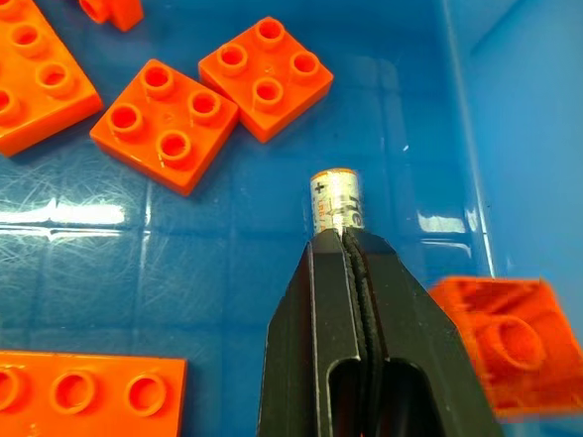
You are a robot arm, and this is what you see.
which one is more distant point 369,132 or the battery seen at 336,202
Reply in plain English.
Point 369,132.
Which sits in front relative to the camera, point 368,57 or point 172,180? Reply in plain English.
Point 172,180 sits closer.
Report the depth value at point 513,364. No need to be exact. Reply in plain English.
9 centimetres or so.
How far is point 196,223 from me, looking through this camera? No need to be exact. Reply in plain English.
Roughly 12 centimetres.
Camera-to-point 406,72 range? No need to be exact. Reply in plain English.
15 centimetres.
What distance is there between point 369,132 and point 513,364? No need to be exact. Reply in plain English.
Best guess: 8 centimetres.
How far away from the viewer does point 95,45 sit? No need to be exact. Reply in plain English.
Close to 13 centimetres.
